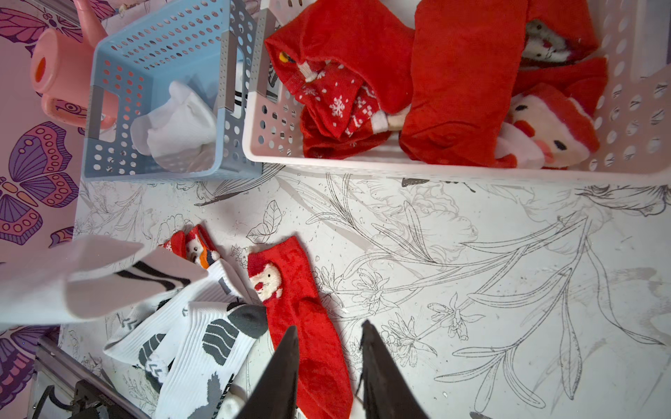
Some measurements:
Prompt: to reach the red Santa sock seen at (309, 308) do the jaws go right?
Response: No.

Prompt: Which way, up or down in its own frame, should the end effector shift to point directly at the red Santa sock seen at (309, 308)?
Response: Down.

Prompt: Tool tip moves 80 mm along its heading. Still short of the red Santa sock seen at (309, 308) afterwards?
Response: Yes.

